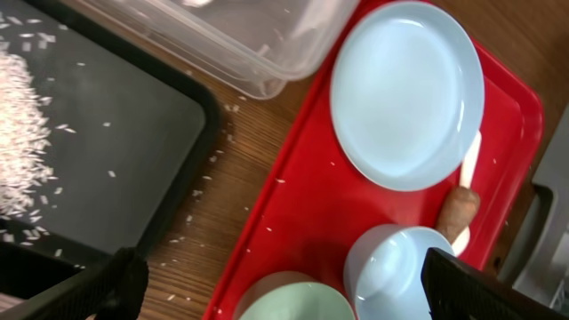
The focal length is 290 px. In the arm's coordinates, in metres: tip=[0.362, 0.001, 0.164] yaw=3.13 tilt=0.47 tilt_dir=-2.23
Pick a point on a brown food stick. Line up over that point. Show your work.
Brown food stick: pixel (460, 204)
Where the gripper would land: (227, 182)
Gap right in the picture: about 0.244 m
Gap up in the picture: about -0.029 m
Picture right, in the arm's axes = (cos(yaw), sin(yaw)) = (cos(3.13), sin(3.13)) = (-1.000, 0.012)
Picture up, in the arm's axes = (-sin(yaw), cos(yaw)) = (-0.012, -1.000)
Move = gap right * picture right + gap up * picture up = 0.244 * (-1.000, 0.012) + (-0.029) * (-0.012, -1.000) = (-0.244, 0.032) m
Target = tip + move = (0.362, 0.001) + (-0.244, 0.032) = (0.118, 0.033) m
Distance to move = sqrt((-0.244)^2 + 0.032^2) = 0.246 m
Lined up before moving (within 0.02 m)? 0.246 >= 0.02, so no
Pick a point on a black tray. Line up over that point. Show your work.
Black tray: pixel (32, 270)
Where the gripper would land: (227, 182)
Gap right in the picture: about -0.149 m
Gap up in the picture: about -0.064 m
Picture right, in the arm's axes = (cos(yaw), sin(yaw)) = (cos(3.13), sin(3.13)) = (-1.000, 0.012)
Picture up, in the arm's axes = (-sin(yaw), cos(yaw)) = (-0.012, -1.000)
Move = gap right * picture right + gap up * picture up = -0.149 * (-1.000, 0.012) + (-0.064) * (-0.012, -1.000) = (0.150, 0.062) m
Target = tip + move = (0.362, 0.001) + (0.150, 0.062) = (0.512, 0.063) m
Distance to move = sqrt(0.150^2 + 0.062^2) = 0.162 m
Lined up before moving (within 0.02 m)? 0.162 >= 0.02, so no
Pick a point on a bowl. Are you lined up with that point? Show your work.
Bowl: pixel (407, 89)
Where the gripper would land: (227, 182)
Gap right in the picture: about 0.186 m
Gap up in the picture: about 0.092 m
Picture right, in the arm's axes = (cos(yaw), sin(yaw)) = (cos(3.13), sin(3.13)) = (-1.000, 0.012)
Picture up, in the arm's axes = (-sin(yaw), cos(yaw)) = (-0.012, -1.000)
Move = gap right * picture right + gap up * picture up = 0.186 * (-1.000, 0.012) + 0.092 * (-0.012, -1.000) = (-0.187, -0.090) m
Target = tip + move = (0.362, 0.001) + (-0.187, -0.090) = (0.175, -0.089) m
Distance to move = sqrt((-0.187)^2 + (-0.090)^2) = 0.208 m
Lined up (within 0.02 m)? 0.208 >= 0.02, so no
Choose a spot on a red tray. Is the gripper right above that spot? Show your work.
Red tray: pixel (316, 210)
Where the gripper would land: (227, 182)
Gap right in the picture: about 0.088 m
Gap up in the picture: about -0.032 m
Picture right, in the arm's axes = (cos(yaw), sin(yaw)) = (cos(3.13), sin(3.13)) = (-1.000, 0.012)
Picture up, in the arm's axes = (-sin(yaw), cos(yaw)) = (-0.012, -1.000)
Move = gap right * picture right + gap up * picture up = 0.088 * (-1.000, 0.012) + (-0.032) * (-0.012, -1.000) = (-0.088, 0.033) m
Target = tip + move = (0.362, 0.001) + (-0.088, 0.033) = (0.274, 0.034) m
Distance to move = sqrt((-0.088)^2 + 0.033^2) = 0.094 m
Lined up (within 0.02 m)? 0.094 >= 0.02, so no
